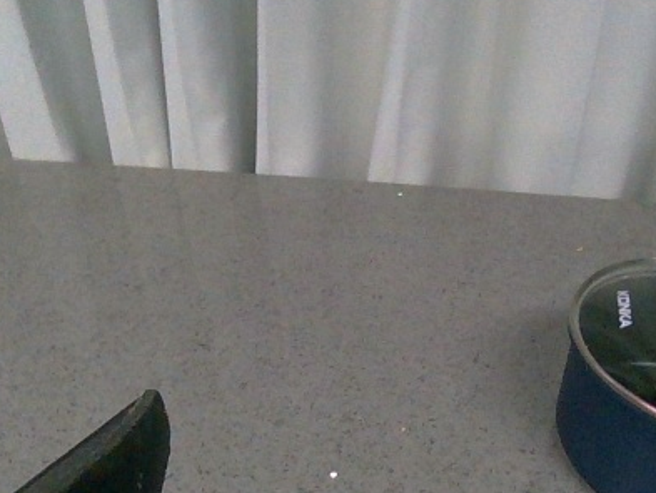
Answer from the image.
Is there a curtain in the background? Yes, a pale one.
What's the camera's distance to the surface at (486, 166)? 74.1 cm.
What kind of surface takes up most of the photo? It is a gray, speckled surface like a countertop or tabletop.
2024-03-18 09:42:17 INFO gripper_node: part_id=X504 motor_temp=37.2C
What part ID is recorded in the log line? The part ID recorded is X504.
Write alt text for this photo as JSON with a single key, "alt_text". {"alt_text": "A dark blue round container with a clear lid at the right edge of a speckled gray surface, with pale curtains behind and a dark gripper finger at the lower left."}
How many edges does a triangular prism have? Nine edges
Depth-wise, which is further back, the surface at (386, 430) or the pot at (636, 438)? The surface at (386, 430).
